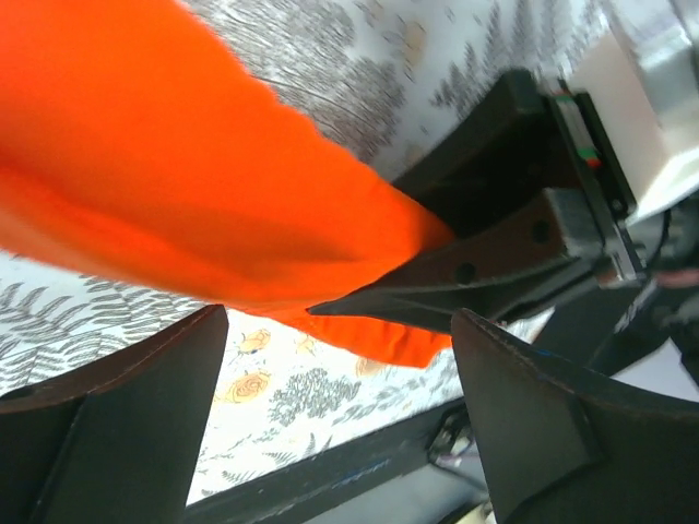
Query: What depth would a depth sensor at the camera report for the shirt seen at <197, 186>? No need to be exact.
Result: 12 centimetres, roughly.
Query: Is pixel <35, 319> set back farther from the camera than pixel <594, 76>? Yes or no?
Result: yes
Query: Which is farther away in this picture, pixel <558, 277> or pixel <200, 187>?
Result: My answer is pixel <558, 277>.
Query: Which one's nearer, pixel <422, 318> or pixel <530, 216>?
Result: Pixel <530, 216> is closest.
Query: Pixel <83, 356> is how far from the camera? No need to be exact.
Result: 19 centimetres or so.
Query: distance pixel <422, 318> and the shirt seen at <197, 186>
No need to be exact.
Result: Around 13 centimetres.
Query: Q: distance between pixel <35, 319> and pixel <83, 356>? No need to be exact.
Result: Around 3 centimetres, point to point.
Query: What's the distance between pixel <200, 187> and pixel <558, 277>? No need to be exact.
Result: Somewhere around 12 centimetres.
